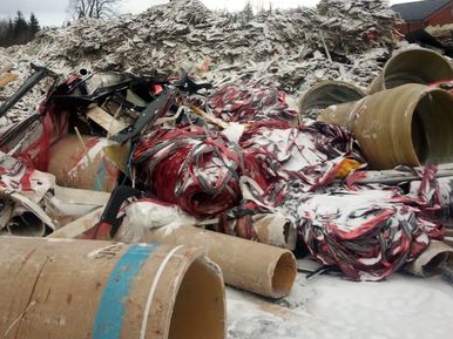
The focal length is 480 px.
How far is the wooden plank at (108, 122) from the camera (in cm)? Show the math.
Opposite edges: (87, 110), (119, 131)
True size ≈ 37.0 cm
Apparent size = √((119 - 87)² + (131 - 110)²) = 38 px
Depth = focal length · true size / apparent size = 480 · 37.0 / 38 = 467.4 cm
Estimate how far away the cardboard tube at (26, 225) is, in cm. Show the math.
Opposite edges: (6, 226), (46, 229)
True size ≈ 30.7 cm
Apparent size = √((46 - 6)² + (229 - 226)²) = 40 px
Depth = focal length · true size / apparent size = 480 · 30.7 / 40 = 368.4 cm
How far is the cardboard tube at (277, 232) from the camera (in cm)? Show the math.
Opposite edges: (253, 228), (296, 228)
True size ≈ 28.9 cm
Apparent size = 296 - 253 = 43 px
Depth = focal length · true size / apparent size = 480 · 28.9 / 43 = 322.6 cm
